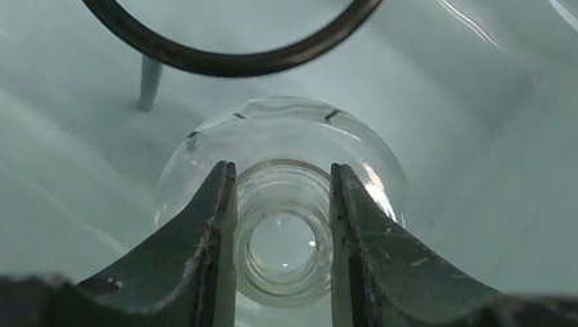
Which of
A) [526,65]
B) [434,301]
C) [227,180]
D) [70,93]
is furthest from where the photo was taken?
[526,65]

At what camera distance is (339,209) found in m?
0.119

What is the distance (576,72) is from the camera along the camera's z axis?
0.247m

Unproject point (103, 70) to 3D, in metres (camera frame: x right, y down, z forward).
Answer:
(-0.079, -0.040, 0.239)

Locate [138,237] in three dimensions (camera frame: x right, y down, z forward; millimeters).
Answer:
(-65, 31, 247)

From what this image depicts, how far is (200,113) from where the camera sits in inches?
9.74

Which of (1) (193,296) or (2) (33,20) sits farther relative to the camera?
(2) (33,20)

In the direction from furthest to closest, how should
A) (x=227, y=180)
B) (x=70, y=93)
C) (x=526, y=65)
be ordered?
1. (x=526, y=65)
2. (x=70, y=93)
3. (x=227, y=180)

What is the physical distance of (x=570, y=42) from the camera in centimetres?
23.6

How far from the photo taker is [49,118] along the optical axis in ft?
0.783

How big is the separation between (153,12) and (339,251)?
0.525ft

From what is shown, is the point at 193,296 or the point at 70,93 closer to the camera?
the point at 193,296

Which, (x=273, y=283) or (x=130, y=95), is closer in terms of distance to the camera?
(x=273, y=283)

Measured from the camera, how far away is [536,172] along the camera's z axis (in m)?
0.244

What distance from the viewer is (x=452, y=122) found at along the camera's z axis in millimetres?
263

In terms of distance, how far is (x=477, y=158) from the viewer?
267 millimetres

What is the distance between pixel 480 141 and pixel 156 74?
151 millimetres

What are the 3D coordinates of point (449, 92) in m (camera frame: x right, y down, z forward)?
(0.074, -0.033, 0.261)

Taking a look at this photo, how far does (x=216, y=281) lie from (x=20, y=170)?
6.85 inches

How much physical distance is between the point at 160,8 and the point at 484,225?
17.0 centimetres

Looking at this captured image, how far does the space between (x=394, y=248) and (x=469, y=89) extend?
7.42 inches

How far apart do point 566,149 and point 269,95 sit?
0.416 ft

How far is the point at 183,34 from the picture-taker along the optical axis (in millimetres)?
241
